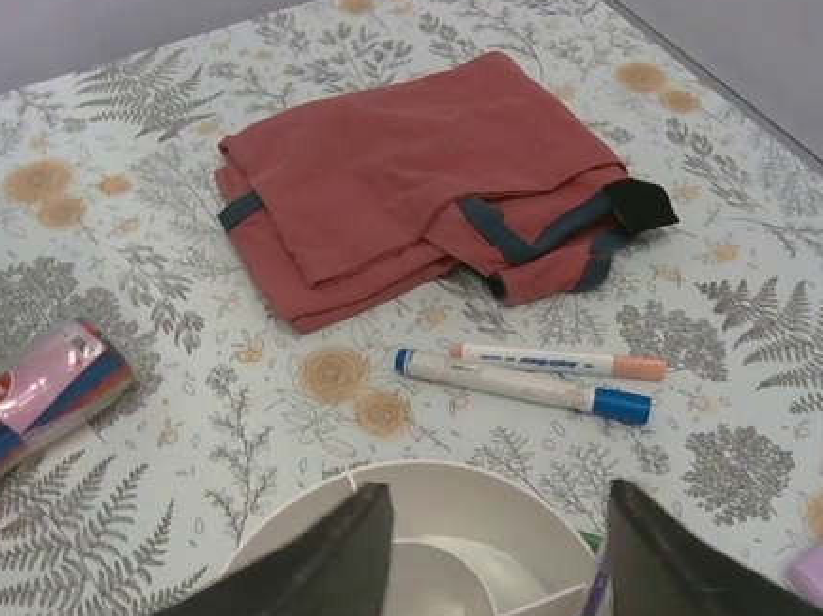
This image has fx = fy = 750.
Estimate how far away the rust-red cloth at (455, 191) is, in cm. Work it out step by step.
True size ≈ 24.7 cm
Edges: (238, 251), (610, 150)
Size in pixels = √((610 − 238)² + (251 − 150)²) = 385 px
Distance from the camera = focal length × true size ÷ size in pixels = 750 × 24.7 ÷ 385 = 48.1 cm
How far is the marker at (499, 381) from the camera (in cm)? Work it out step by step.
True size ≈ 14.0 cm
Edges: (397, 361), (648, 411)
Size in pixels = √((648 − 397)² + (411 − 361)²) = 256 px
Distance from the camera = focal length × true size ÷ size in pixels = 750 × 14.0 ÷ 256 = 41.0 cm
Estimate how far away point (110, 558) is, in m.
0.365
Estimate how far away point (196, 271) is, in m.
0.469
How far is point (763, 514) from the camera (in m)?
0.382
